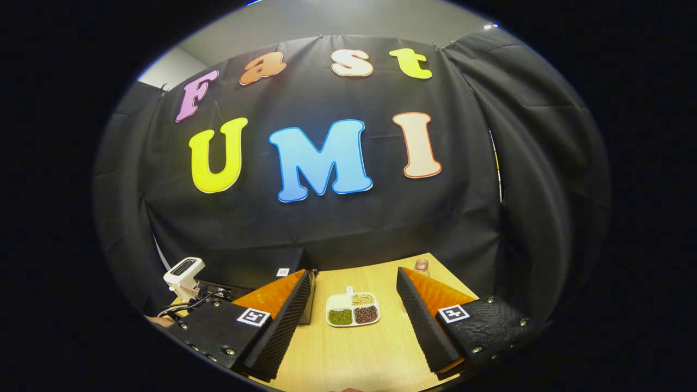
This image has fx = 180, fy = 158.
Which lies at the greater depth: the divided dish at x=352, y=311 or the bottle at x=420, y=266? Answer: The divided dish.
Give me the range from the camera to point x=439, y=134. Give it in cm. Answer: 62.7 centimeters.
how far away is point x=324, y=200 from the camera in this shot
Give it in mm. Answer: 628 millimeters.
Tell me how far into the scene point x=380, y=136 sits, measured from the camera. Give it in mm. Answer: 610 millimeters.
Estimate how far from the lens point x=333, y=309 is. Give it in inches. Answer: 16.9 inches.
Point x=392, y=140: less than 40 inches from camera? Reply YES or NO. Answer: YES.
